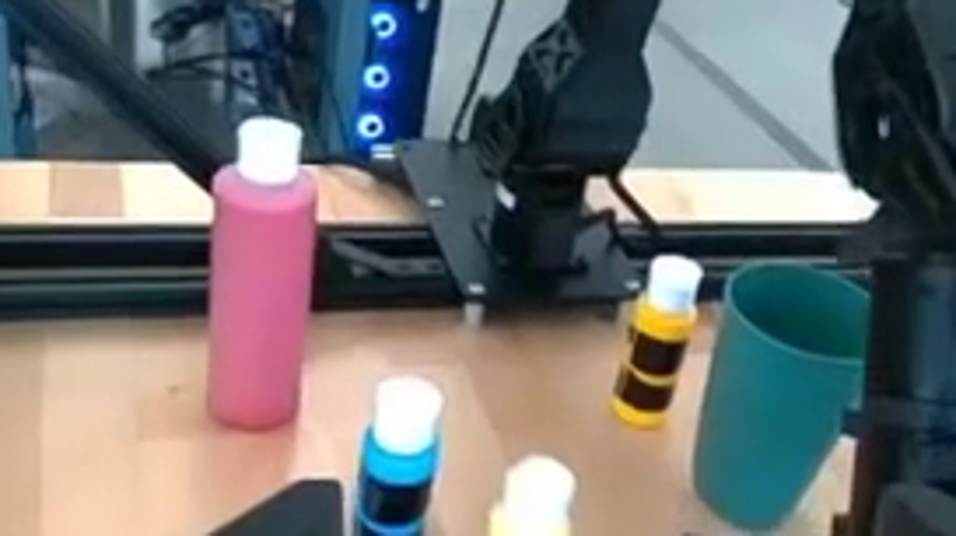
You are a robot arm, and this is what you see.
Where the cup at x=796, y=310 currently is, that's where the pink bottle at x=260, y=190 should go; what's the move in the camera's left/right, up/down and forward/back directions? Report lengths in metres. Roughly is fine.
0.27 right / 0.05 down / 0.06 forward
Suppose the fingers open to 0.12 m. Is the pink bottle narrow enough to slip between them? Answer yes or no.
yes
